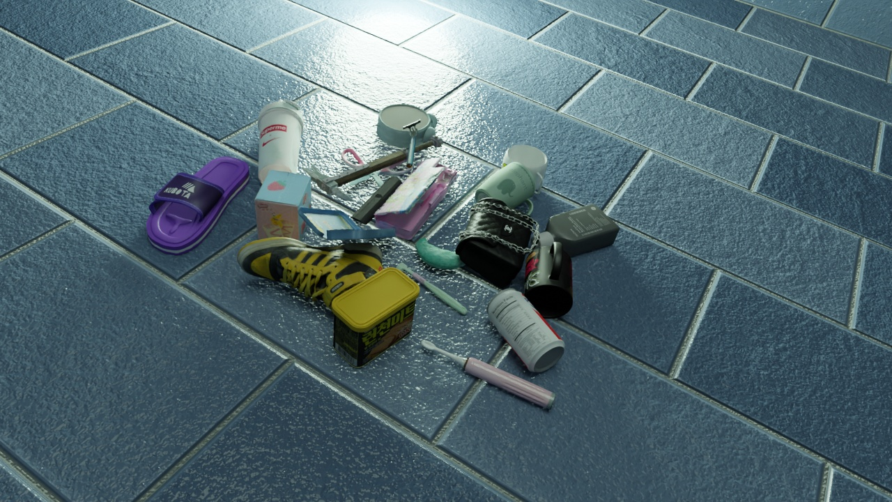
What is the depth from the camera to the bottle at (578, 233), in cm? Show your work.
Opposite edges: (553, 239), (614, 221)
Physical span across the line of sight ≈ 12.3 cm
Span in pixels = √((614 − 553)² + (239 − 221)²) = 64 px
Focal length ≈ 640 px
Distance from the camera = focal length × physical span ÷ span in pixels = 640 × 12.3 ÷ 64 = 123.0 cm
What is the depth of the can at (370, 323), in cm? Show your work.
Opposite edges: (333, 345), (418, 285)
Physical span across the line of sight ≈ 16.0 cm
Span in pixels = √((418 − 333)² + (345 − 285)²) = 104 px
Distance from the camera = focal length × physical span ÷ span in pixels = 640 × 16.0 ÷ 104 = 98.5 cm
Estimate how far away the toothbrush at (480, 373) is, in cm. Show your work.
Opposite edges: (420, 341), (553, 402)
Physical span across the line of sight ≈ 22.5 cm
Span in pixels = √((553 − 420)² + (402 − 341)²) = 146 px
Distance from the camera = focal length × physical span ÷ span in pixels = 640 × 22.5 ÷ 146 = 98.6 cm
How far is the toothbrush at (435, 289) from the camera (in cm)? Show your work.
Opposite edges: (397, 264), (467, 313)
Physical span across the line of sight ≈ 14.7 cm
Span in pixels = √((467 − 397)² + (313 − 264)²) = 85 px
Distance from the camera = focal length × physical span ÷ span in pixels = 640 × 14.7 ÷ 85 = 110.7 cm
